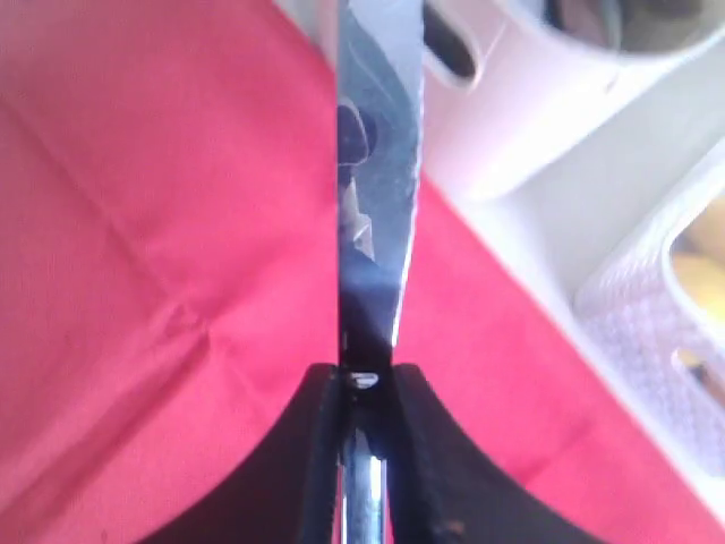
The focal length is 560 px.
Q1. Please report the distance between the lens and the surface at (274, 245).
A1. 29.0 centimetres

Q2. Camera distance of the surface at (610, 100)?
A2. 20.0 centimetres

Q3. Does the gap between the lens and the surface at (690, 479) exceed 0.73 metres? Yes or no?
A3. no

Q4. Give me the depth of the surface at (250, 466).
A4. 7.9 centimetres

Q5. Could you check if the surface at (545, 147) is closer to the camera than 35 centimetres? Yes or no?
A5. yes

